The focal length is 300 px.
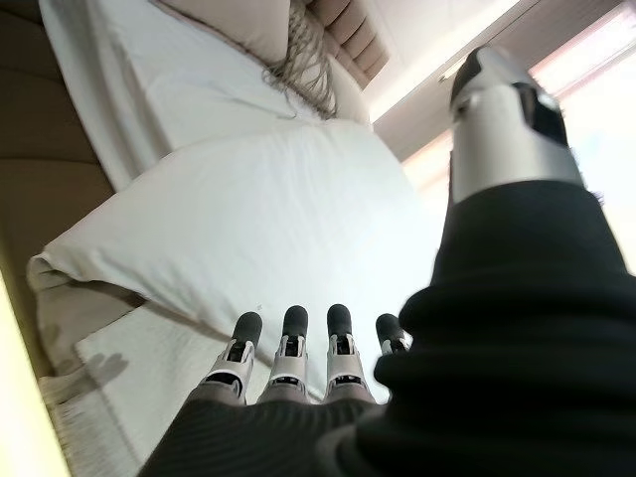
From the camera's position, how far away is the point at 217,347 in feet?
1.311

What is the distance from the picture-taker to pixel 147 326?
383 millimetres

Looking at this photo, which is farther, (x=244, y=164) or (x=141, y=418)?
(x=244, y=164)

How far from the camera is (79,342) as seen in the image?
1.151ft

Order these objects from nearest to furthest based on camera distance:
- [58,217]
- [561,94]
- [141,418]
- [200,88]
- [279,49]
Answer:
1. [141,418]
2. [58,217]
3. [200,88]
4. [279,49]
5. [561,94]

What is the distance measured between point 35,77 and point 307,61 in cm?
84.8

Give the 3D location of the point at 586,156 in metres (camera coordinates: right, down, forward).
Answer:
(2.217, -0.693, 2.450)

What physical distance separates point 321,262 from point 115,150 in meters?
0.414

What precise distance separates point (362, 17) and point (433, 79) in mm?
1140

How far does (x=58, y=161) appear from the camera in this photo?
506mm

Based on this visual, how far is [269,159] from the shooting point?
0.544m

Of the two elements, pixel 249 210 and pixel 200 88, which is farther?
pixel 200 88

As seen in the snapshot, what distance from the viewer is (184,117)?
565 millimetres

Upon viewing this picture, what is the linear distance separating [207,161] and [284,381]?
0.430 m

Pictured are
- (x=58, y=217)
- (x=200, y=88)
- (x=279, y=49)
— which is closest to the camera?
(x=58, y=217)

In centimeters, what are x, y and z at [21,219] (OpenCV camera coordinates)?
(-40.4, -3.4, 43.1)

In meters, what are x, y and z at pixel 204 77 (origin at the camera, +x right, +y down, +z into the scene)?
(-0.235, -0.370, 0.683)

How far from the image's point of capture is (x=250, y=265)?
40.1 cm

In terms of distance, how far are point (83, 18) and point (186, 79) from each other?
0.204 metres

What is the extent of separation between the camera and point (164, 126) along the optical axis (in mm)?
524

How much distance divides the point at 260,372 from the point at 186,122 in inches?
17.85

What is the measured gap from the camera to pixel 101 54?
56.0 centimetres
